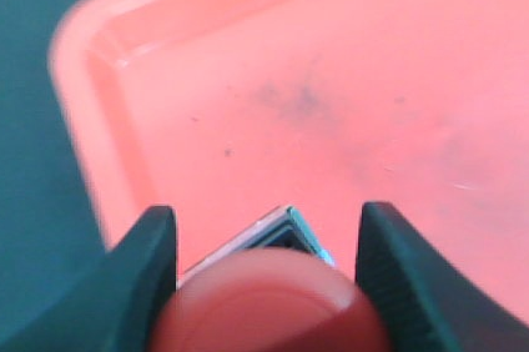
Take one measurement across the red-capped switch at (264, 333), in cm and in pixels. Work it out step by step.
Physical span ≈ 3.5 cm
Edge pixels: (154, 333), (386, 333)
Span in pixels = 386 − 154 = 232 px
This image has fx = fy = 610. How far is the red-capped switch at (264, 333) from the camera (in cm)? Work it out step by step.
Depth = focal length × physical span / span in pixels = 610 × 3.5 / 232 = 9.2 cm
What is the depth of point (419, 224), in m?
0.290
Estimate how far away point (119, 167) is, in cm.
28.2
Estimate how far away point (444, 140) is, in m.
0.305
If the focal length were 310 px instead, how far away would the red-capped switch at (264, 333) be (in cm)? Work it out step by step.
Depth = focal length × physical span / span in pixels = 310 × 3.5 / 232 = 4.7 cm
